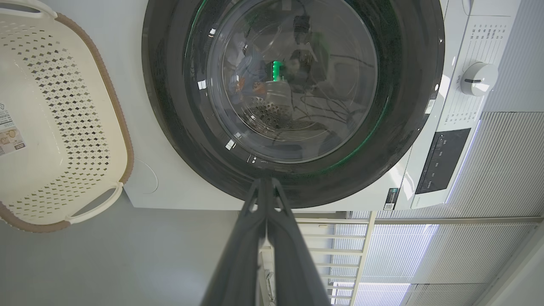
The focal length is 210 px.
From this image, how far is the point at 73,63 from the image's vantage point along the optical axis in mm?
324

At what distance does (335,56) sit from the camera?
33.3cm

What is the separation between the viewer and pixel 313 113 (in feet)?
1.25

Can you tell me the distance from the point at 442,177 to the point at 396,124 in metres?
0.18

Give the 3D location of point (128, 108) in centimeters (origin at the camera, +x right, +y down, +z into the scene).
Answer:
(-27.3, -7.8, 39.0)

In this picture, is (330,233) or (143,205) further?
(330,233)

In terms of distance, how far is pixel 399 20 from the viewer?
0.26 metres

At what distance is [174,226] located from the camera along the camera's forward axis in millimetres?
730

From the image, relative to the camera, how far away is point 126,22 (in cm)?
31.7

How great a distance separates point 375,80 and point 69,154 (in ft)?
1.86

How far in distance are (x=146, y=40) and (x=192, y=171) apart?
0.853 ft

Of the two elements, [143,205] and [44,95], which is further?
[143,205]

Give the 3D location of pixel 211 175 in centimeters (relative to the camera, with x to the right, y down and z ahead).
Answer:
(-11.1, 5.1, 38.7)

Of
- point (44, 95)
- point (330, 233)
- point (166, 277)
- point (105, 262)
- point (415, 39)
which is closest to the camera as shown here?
point (415, 39)

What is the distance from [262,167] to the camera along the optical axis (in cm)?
39.1

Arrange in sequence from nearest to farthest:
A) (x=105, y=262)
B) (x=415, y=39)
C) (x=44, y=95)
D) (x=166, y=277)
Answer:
(x=415, y=39)
(x=44, y=95)
(x=105, y=262)
(x=166, y=277)

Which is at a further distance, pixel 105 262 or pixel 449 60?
pixel 105 262

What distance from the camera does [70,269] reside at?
373mm

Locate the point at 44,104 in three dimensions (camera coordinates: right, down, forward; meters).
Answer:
(-0.404, -0.079, 0.347)

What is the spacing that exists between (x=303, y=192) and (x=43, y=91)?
0.50 metres

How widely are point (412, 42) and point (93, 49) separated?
0.48m

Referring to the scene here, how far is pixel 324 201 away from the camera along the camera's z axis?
0.39m

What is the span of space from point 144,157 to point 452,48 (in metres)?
0.58
